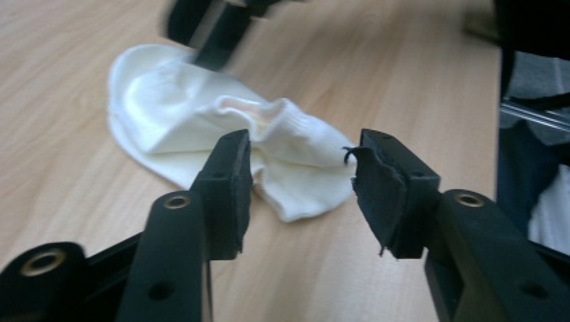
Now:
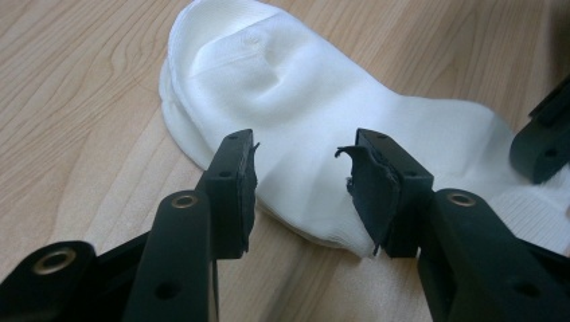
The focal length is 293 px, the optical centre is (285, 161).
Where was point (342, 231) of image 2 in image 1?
hidden
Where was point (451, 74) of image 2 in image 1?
[327, 97]
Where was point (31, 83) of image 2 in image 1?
[18, 120]
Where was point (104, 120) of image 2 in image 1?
[71, 142]
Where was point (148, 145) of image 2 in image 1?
[103, 157]
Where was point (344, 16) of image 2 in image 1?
[255, 61]
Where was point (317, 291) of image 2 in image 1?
hidden
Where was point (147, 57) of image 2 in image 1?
[106, 97]
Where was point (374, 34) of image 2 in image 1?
[275, 72]
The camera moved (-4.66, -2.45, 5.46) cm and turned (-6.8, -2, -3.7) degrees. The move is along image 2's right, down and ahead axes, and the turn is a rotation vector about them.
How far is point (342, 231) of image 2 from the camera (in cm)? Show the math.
Match in image 1: hidden, so can't triangulate
Depth by eye ≈ 9.7 cm
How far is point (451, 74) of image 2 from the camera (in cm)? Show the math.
Match in image 1: (327, 97)
Lens distortion: small
Corrected for the turn = (327, 97) rotated by (6.8, 2, 3.7) degrees = (344, 62)
Disparity in x = 344 - 451 = -107 px
Pixels from centre = 344 - 285 = 59 px
Depth = (focal length × move right - pixels from centre × move ahead) / disparity = (293 × (-4.66) - 59 × 5.46) / (-107) = (-1365.38 - 322.14) / (-107) = -1687.52 / (-107) = 15.8 cm
